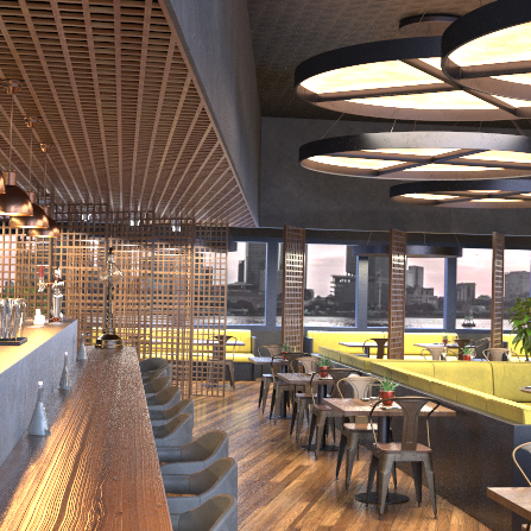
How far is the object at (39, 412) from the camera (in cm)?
406.5
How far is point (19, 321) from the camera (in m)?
5.031
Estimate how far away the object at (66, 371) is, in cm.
589.9
